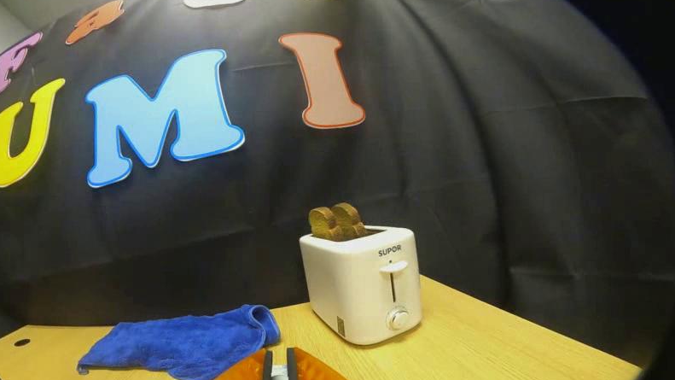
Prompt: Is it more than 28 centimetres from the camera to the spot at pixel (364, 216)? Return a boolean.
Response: true

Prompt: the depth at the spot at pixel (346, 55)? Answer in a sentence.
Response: Seen from the camera, the spot at pixel (346, 55) lies at a depth of 66.3 centimetres.

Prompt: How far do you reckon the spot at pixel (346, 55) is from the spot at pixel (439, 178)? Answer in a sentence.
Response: The spot at pixel (439, 178) lies at a distance from the spot at pixel (346, 55) of about 42.6 centimetres.

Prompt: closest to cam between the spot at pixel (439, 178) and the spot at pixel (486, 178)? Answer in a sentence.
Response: Out of the spot at pixel (439, 178) and the spot at pixel (486, 178), closest to the camera is the spot at pixel (486, 178).

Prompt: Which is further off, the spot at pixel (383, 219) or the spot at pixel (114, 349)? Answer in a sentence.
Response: Of the spot at pixel (383, 219) and the spot at pixel (114, 349), the one farther from the camera is the spot at pixel (383, 219).

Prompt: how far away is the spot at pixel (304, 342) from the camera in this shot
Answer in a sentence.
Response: The distance between the lens and the spot at pixel (304, 342) is 33.4 centimetres.

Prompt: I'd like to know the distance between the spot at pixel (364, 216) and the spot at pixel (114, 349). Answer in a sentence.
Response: From the spot at pixel (364, 216) to the spot at pixel (114, 349) it is 57.4 centimetres.

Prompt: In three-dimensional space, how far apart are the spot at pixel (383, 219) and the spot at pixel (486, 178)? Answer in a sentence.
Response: The 3D distance between the spot at pixel (383, 219) and the spot at pixel (486, 178) comes to 26.3 centimetres.

